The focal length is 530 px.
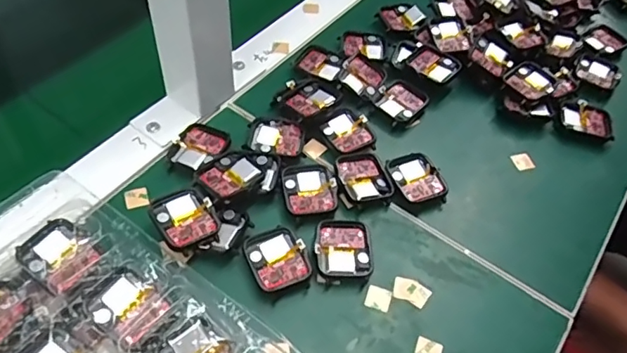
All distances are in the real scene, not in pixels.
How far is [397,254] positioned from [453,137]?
0.131 m

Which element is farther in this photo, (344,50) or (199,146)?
(344,50)

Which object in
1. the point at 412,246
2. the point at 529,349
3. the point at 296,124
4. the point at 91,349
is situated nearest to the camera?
the point at 91,349

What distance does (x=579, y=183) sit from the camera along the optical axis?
422 millimetres

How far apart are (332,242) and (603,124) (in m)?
0.261

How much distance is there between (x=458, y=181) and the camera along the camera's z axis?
40.9cm

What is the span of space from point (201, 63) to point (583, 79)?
1.101ft

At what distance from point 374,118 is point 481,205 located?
111mm

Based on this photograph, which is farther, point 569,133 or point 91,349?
point 569,133

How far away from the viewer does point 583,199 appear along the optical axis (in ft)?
1.350

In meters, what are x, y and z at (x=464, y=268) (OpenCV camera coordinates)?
(0.103, 0.063, 0.363)

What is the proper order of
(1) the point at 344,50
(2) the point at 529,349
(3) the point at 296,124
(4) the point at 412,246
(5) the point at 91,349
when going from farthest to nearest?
(1) the point at 344,50 → (3) the point at 296,124 → (4) the point at 412,246 → (2) the point at 529,349 → (5) the point at 91,349

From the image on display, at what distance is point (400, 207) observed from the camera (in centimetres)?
38.8

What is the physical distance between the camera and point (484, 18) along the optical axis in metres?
0.514

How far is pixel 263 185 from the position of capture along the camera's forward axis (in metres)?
0.381

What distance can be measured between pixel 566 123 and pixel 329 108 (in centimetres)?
20.2

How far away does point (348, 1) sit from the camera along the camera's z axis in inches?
21.33

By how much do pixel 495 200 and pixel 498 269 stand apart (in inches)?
2.44

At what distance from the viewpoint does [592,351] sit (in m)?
0.964

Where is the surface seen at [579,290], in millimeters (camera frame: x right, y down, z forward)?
(180, 77, 360)

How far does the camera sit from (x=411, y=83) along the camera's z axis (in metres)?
0.455

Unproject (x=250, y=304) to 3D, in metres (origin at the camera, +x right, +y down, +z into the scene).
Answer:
(-0.040, 0.081, 0.337)
